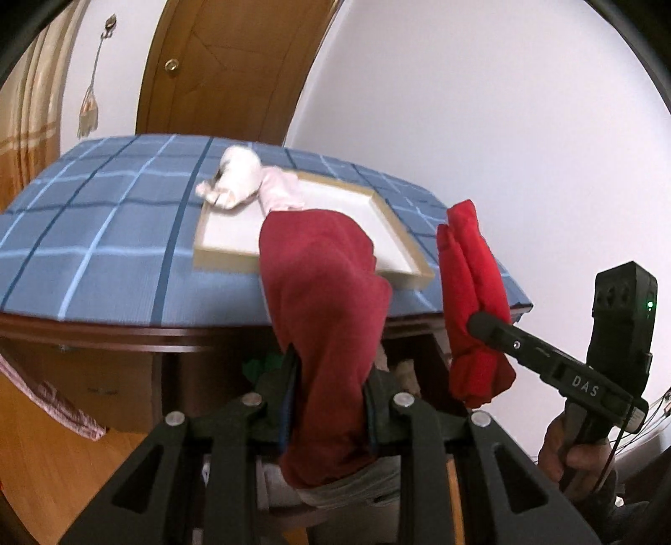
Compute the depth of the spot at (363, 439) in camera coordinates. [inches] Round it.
3 in

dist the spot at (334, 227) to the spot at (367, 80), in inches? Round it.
50 in

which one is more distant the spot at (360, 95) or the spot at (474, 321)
The spot at (360, 95)

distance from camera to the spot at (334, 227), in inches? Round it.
5 in

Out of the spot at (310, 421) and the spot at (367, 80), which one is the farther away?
The spot at (367, 80)

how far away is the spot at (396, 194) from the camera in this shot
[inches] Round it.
26 in

